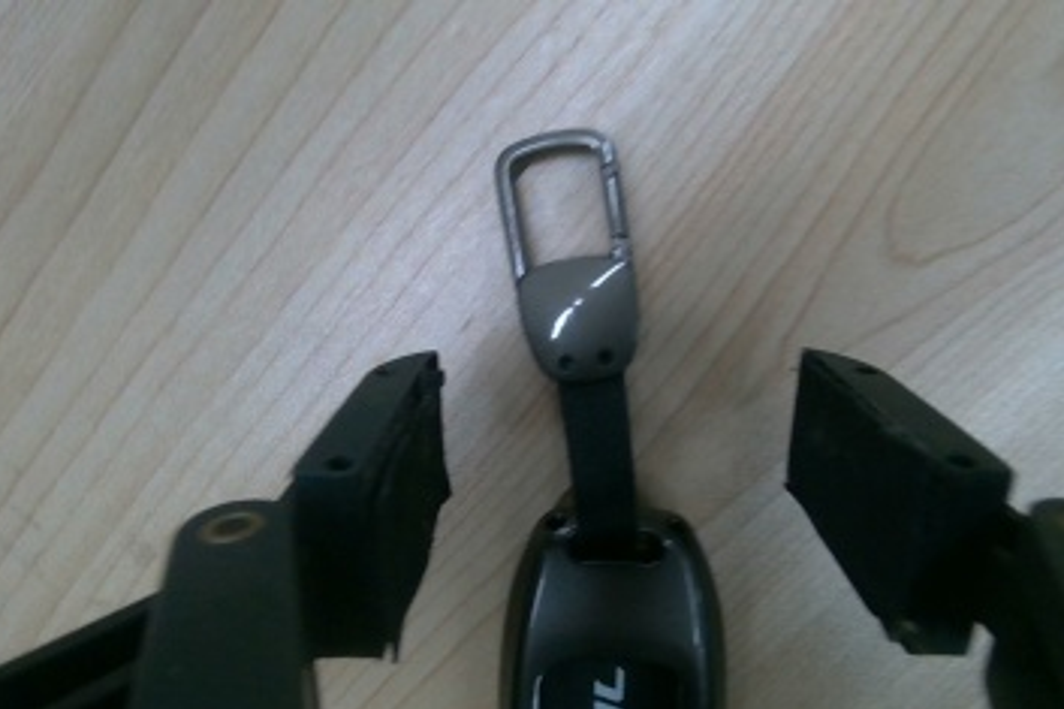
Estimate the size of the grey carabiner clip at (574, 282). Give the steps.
Physical size: about 4.3 cm
Edge pixels: (549, 132), (590, 379)
Size in pixels = sqrt((590 - 549)^2 + (379 - 132)^2) = 250 px
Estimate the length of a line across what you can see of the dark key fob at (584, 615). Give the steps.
Physical size: about 3.7 cm
Edge pixels: (507, 615), (718, 615)
Size in pixels = 718 - 507 = 211 px
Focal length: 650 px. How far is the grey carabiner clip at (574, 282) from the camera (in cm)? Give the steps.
Depth = focal length * physical size / size in pixels = 650 * 4.3 / 250 = 11.2 cm
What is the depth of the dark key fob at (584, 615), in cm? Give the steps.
Depth = focal length * physical size / size in pixels = 650 * 3.7 / 211 = 11.4 cm
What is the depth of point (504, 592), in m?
0.131
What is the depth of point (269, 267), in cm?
12.3
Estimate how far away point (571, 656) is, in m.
0.114
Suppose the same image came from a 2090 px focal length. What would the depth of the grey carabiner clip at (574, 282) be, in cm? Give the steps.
Depth = focal length * physical size / size in pixels = 2090 * 4.3 / 250 = 35.9 cm
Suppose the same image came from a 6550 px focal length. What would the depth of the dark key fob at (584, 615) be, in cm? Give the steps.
Depth = focal length * physical size / size in pixels = 6550 * 3.7 / 211 = 114.9 cm
